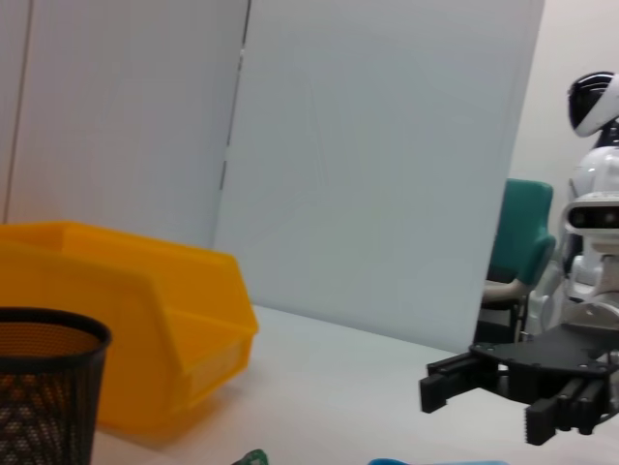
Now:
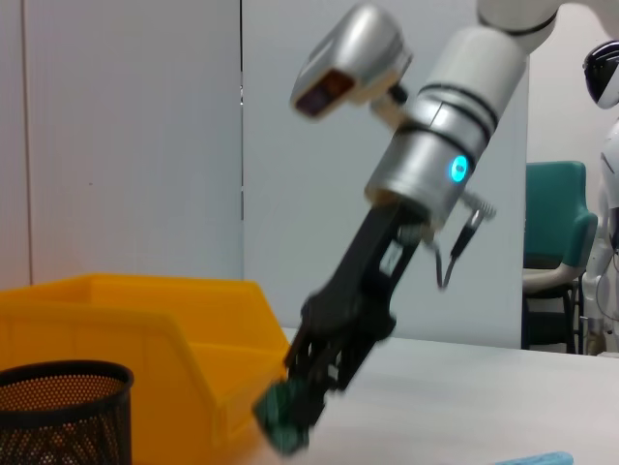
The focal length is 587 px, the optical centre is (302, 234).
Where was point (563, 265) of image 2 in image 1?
[516, 281]
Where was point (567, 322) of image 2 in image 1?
[510, 334]
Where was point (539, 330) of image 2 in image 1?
[485, 338]
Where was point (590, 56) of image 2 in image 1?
[576, 83]
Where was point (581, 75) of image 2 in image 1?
[565, 101]
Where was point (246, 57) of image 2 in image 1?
[250, 27]
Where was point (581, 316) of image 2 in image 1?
[522, 331]
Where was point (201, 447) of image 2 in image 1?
[161, 411]
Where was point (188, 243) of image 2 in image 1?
[164, 205]
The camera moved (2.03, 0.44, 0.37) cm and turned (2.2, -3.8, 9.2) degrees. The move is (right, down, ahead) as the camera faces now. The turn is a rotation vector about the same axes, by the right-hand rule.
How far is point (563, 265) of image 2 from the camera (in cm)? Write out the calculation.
Same point in image 1: (516, 281)
Lens distortion: small
With the camera's turn undone = (516, 281) rotated by (-2.2, 3.8, -9.2) degrees = (569, 266)
Parallax in x = 569 − 563 = 6 px, too small to triangulate
Depth ≈ 150.8 cm
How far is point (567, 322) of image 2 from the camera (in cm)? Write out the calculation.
Same point in image 1: (510, 334)
Lens distortion: small
With the camera's turn undone = (510, 334) rotated by (-2.2, 3.8, -9.2) degrees = (572, 321)
Parallax in x = 572 − 567 = 5 px, too small to triangulate
Depth ≈ 190.3 cm
